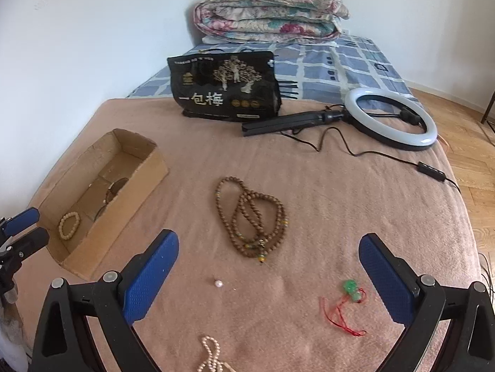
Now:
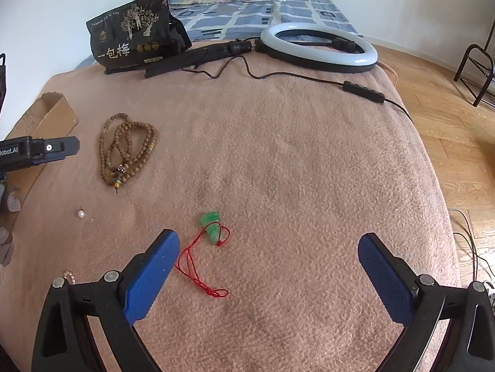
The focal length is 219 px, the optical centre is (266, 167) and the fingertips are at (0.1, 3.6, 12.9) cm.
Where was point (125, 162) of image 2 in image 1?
[261, 234]
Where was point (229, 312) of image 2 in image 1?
[364, 344]
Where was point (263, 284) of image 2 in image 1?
[385, 323]
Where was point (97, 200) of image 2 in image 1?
[235, 271]
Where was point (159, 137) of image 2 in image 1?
[288, 212]
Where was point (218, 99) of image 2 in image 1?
[330, 177]
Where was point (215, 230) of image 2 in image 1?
[356, 292]
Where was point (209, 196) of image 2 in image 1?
[346, 268]
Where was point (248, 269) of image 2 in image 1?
[376, 315]
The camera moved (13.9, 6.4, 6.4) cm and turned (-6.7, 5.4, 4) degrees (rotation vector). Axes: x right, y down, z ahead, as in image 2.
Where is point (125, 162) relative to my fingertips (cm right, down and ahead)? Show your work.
Match in image 1: (261, 234)
Lens distortion: too large to triangulate
Depth: about 21.7 cm
Right of the camera: about -16.5 cm
Down from the camera: about -0.7 cm
Offset = (right, down, depth) - fingertips = (-16.5, -0.7, 21.7) - (0.1, 3.6, 12.9) = (-16.6, -4.3, 8.8) cm
Would closing now pinch that exact spot? no
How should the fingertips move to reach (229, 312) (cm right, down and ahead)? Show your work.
Match in image 1: (364, 344)
Lens distortion: too large to triangulate
Depth: about 14.0 cm
Right of the camera: about -2.9 cm
Down from the camera: about 11.2 cm
Offset = (right, down, depth) - fingertips = (-2.9, 11.2, 14.0) - (0.1, 3.6, 12.9) = (-3.0, 7.6, 1.1) cm
Would closing now pinch that exact spot? no
